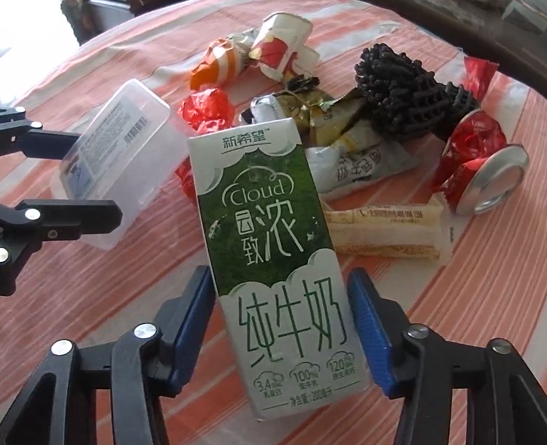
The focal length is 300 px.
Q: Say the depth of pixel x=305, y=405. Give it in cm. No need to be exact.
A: 10
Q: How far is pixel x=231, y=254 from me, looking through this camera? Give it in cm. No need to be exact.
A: 11
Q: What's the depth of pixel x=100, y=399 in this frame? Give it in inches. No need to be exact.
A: 5
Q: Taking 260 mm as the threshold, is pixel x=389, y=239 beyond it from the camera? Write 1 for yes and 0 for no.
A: 0
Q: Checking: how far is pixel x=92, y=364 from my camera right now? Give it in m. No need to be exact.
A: 0.07
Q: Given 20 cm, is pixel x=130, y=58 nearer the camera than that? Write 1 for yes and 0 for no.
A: 0
